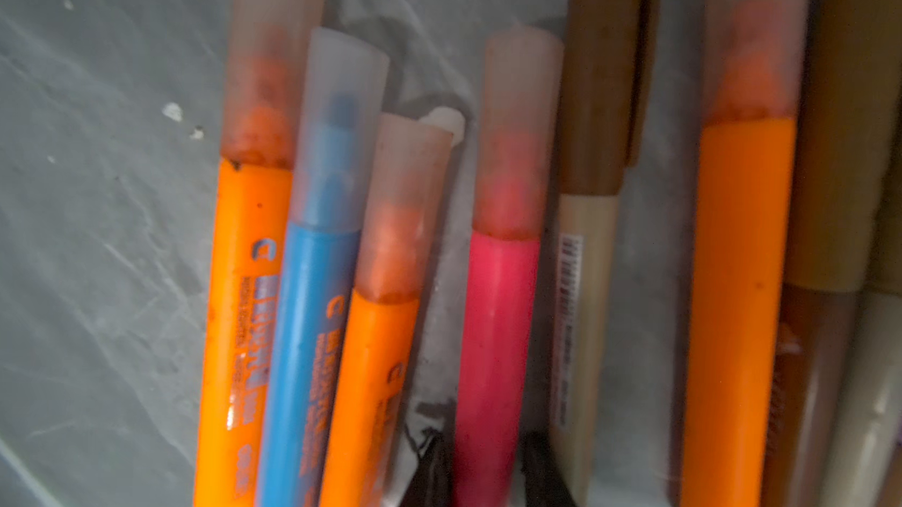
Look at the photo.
Does pointing the jaws straight at the blue pen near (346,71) require an upward or a downward shift in the gripper camera image?
Answer: up
Which direction, left or right, aligns the end effector with the blue pen?
Answer: left
How much farther forward along the gripper's axis is the blue pen than the fingertips? Give it in cm. Number only.
Answer: 1.6
